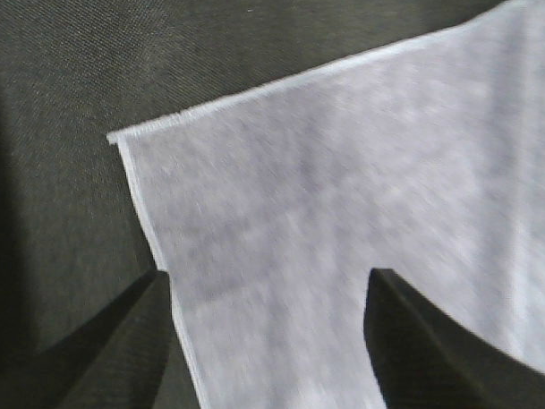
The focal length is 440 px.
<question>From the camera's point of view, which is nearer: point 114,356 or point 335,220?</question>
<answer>Point 114,356</answer>
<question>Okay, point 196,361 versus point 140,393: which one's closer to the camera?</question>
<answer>Point 140,393</answer>
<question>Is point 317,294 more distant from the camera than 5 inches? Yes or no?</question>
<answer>Yes</answer>
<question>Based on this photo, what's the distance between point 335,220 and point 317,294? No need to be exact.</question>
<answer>~2 inches</answer>
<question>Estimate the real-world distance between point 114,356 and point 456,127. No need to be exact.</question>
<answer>~10 inches</answer>
